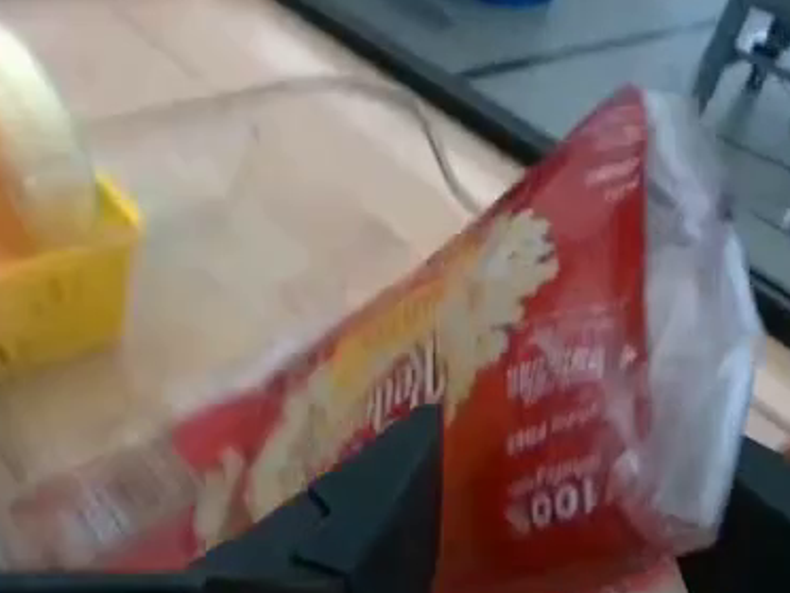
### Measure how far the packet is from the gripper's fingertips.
0.023 m

